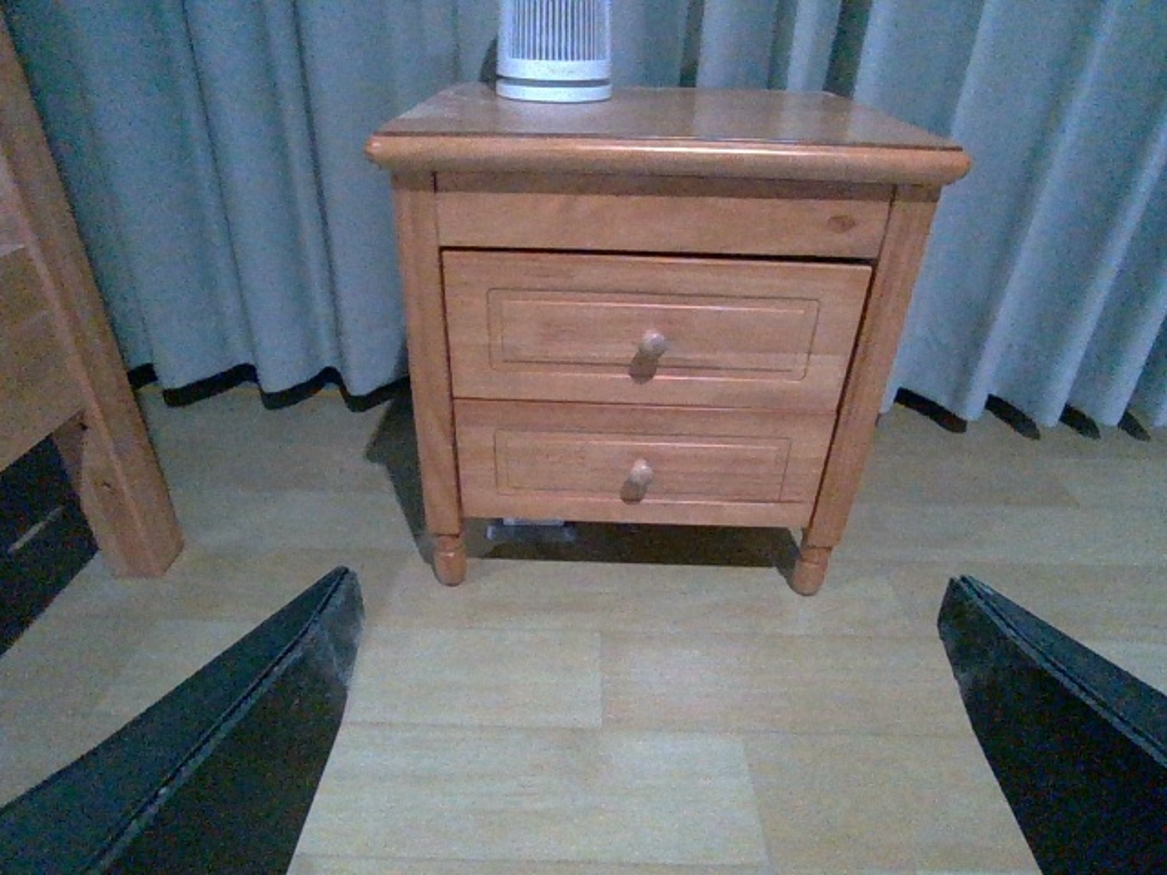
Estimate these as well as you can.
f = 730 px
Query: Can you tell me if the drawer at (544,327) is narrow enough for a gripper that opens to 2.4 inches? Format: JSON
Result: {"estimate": false}
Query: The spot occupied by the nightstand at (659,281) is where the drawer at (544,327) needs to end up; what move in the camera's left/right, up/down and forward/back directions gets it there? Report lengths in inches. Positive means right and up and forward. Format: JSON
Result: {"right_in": 3.9, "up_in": 1.4, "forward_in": -0.9}
